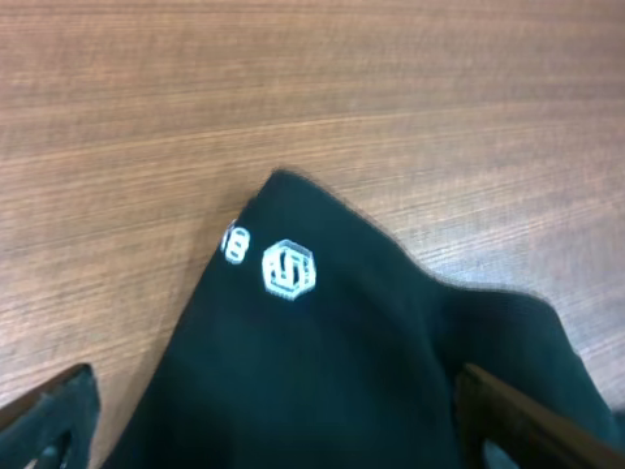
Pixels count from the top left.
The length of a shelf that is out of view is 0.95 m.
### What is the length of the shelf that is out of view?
The shelf is 0.95 m long.

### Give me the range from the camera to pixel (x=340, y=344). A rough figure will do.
Depth: 152 millimeters.

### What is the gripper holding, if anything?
Nothing that can be clearly seen.

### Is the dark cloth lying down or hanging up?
It is lying down on the wood-grain surface.

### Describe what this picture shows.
A dark piece of fabric with white logos lies on a brown wood-grain surface, with parts of a gripper at the bottom edges.

